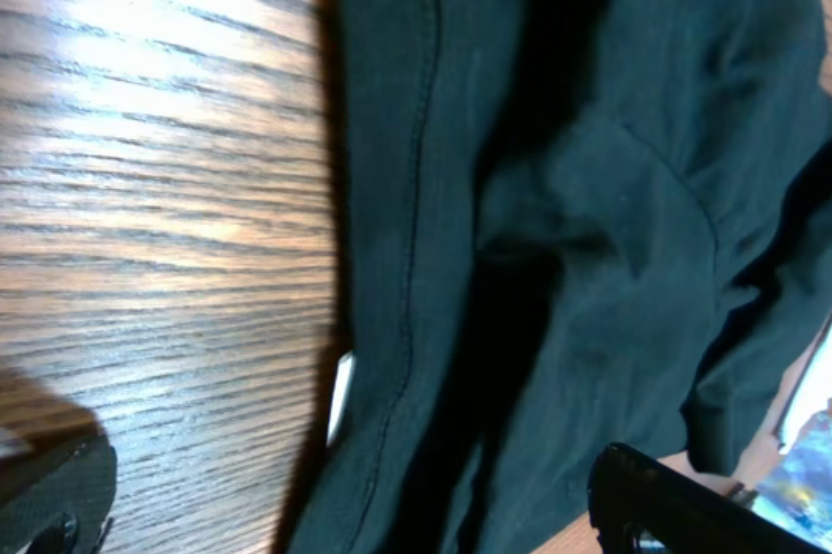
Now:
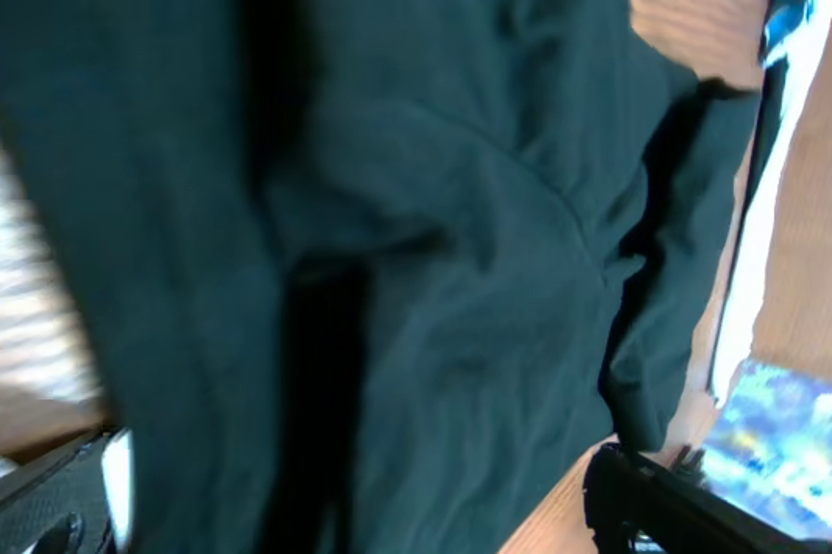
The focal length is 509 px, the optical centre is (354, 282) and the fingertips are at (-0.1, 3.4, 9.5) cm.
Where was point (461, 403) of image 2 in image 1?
[583, 387]
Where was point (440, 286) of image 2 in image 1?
[602, 283]
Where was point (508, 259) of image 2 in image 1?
[653, 270]
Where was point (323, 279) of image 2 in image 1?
[514, 261]
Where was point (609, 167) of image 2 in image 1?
[762, 201]
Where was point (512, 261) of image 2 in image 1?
[655, 272]
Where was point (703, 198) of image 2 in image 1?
out of view
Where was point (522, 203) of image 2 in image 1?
[674, 223]
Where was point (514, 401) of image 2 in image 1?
[622, 396]
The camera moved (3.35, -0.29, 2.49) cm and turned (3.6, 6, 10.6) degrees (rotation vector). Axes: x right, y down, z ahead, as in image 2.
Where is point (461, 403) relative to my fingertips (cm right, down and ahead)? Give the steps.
Match in image 1: (583, 387)
Lens distortion: small
With the camera's turn undone = (583, 387) rotated by (-3.6, -6, -10.6) degrees = (542, 377)
Shift in x = 542 − 461 = 81 px
Pixels from centre = 542 − 354 = 188 px
Depth = (focal length × move right − pixels from centre × move ahead) ÷ shift = (509 × 3.35 − 188 × 2.49) ÷ 81 = (1705.15 − 468.12) ÷ 81 = 1237.03 ÷ 81 = 15.3 cm
Right of the camera = (x − centre x) × depth ÷ focal length = (461 − 354) × 15.3 ÷ 509 = 3.2 cm
Down from the camera = (y − centre y) × depth ÷ focal length = (403 − 282) × 15.3 ÷ 509 = 3.6 cm
From the fingertips = (right, down, depth) − fingertips = (3.2, 3.6, 15.3) − (-0.1, 3.4, 9.5) = (3.3, 0.2, 5.8) cm
Between the fingers? no
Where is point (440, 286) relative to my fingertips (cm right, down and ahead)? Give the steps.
Match in image 1: (602, 283)
Lens distortion: small
With the camera's turn undone = (602, 283) rotated by (-3.6, -6, -10.6) degrees = (538, 275)
Shift in x = 538 − 440 = 98 px
Pixels from centre = 538 − 354 = 184 px
Depth = (focal length × move right − pixels from centre × move ahead) ÷ shift = (509 × 3.35 − 184 × 2.49) ÷ 98 = (1705.15 − 458.16) ÷ 98 = 1246.99 ÷ 98 = 12.7 cm
Right of the camera = (x − centre x) × depth ÷ focal length = (440 − 354) × 12.7 ÷ 509 = 2.1 cm
Down from the camera = (y − centre y) × depth ÷ focal length = (286 − 282) × 12.7 ÷ 509 = 0.1 cm
From the fingertips = (right, down, depth) − fingertips = (2.1, 0.1, 12.7) − (-0.1, 3.4, 9.5) = (2.2, -3.3, 3.2) cm
Between the fingers? no
